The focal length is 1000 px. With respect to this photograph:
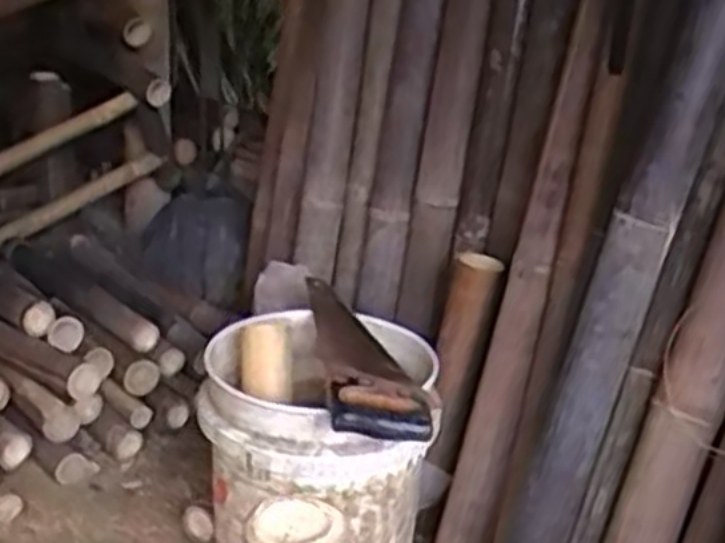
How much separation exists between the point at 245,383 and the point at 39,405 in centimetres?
50.1

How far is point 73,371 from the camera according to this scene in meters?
1.548

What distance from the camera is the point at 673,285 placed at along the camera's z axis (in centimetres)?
102.6

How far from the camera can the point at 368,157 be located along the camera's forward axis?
1.627 m

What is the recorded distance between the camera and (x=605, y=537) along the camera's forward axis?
103.5 centimetres

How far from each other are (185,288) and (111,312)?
0.756 feet

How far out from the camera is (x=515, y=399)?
1294 millimetres

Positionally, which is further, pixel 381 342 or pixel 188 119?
pixel 188 119

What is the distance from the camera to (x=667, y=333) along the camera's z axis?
102.3 cm

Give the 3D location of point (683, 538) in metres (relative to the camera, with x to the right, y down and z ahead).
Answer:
(0.311, 0.260, 0.974)

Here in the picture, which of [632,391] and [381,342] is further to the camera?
[381,342]

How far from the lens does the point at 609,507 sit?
104.2cm

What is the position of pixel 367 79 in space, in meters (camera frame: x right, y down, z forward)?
(0.007, -0.308, 1.623)

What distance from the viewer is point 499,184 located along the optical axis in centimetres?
143.1

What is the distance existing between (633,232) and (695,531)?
0.972 ft

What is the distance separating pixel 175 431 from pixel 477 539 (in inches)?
26.21

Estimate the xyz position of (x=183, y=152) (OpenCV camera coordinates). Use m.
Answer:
(-0.457, -0.303, 2.535)

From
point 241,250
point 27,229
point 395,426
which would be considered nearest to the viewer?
point 395,426

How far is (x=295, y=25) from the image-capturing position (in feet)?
5.828

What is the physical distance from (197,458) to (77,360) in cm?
30.1

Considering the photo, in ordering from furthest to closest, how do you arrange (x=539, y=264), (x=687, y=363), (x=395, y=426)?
(x=539, y=264) > (x=395, y=426) > (x=687, y=363)

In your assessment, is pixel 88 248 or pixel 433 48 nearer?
pixel 433 48

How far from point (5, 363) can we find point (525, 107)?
0.910 metres
